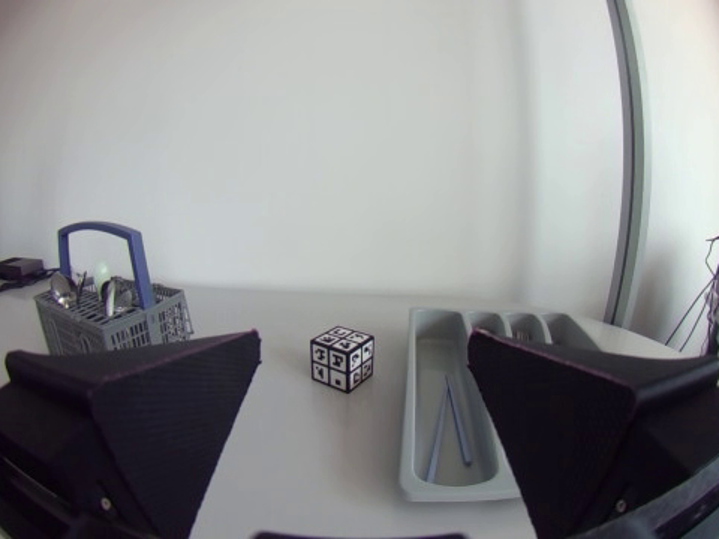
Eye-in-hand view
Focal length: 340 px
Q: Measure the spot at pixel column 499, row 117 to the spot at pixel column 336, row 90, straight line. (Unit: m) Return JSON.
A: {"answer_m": 0.400}
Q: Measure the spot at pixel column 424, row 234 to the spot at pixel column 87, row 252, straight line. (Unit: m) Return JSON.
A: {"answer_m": 1.015}
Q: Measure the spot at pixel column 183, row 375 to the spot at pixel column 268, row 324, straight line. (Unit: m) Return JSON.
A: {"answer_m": 0.570}
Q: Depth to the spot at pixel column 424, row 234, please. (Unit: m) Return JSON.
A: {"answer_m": 0.795}
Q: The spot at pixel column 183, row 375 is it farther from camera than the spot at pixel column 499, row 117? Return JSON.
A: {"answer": false}
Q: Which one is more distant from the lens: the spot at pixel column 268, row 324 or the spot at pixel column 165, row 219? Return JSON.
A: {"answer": "spot at pixel column 165, row 219"}
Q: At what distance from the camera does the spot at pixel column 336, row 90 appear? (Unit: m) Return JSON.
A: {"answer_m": 0.719}
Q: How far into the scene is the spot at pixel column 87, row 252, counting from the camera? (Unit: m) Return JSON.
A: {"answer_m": 0.824}
